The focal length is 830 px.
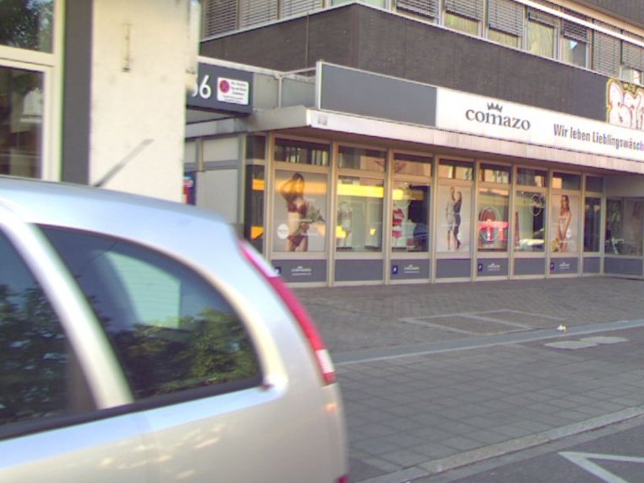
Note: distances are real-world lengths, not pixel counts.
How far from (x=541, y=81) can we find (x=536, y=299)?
20.3ft

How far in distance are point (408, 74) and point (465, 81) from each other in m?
1.72

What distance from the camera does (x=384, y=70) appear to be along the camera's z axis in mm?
15896

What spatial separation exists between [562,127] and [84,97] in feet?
47.3

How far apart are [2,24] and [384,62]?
902 centimetres

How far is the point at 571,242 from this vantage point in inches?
852

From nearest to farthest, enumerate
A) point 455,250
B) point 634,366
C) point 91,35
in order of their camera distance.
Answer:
point 91,35 → point 634,366 → point 455,250

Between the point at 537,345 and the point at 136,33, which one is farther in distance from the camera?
the point at 537,345

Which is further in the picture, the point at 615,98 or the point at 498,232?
the point at 615,98

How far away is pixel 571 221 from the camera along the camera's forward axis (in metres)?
21.6

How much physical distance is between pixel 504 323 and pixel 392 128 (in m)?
4.54

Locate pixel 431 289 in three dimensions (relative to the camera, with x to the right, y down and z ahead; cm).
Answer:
(215, 90, 1611)

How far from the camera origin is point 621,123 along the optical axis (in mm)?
20488

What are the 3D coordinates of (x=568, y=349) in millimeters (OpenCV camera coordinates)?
(3028, 1267, 10012)

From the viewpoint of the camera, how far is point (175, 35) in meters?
6.94

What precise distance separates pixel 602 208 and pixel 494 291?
780 centimetres

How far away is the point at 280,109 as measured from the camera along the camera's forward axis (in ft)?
46.7

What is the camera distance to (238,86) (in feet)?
48.1

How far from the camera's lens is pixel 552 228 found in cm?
2094

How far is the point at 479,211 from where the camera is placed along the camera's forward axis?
1931 cm

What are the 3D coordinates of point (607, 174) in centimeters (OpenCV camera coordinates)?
(796, -180, 2257)

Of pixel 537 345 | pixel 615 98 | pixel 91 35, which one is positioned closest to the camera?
pixel 91 35
